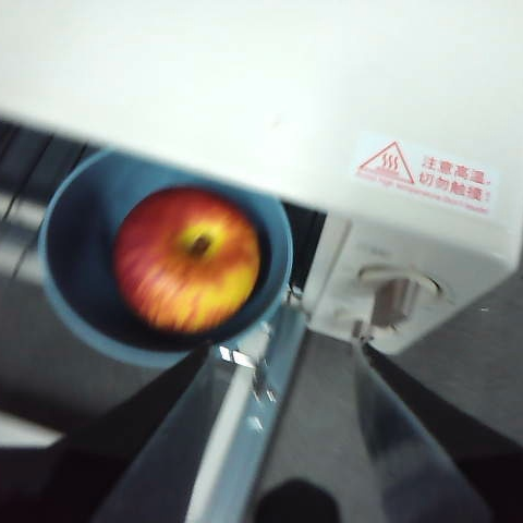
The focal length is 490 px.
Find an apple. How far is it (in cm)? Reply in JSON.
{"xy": [187, 255], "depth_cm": 22.8}
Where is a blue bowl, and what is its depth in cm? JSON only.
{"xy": [90, 204], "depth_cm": 25.8}
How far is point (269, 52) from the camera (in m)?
0.200
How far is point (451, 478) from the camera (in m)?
0.078
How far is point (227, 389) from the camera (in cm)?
33.9
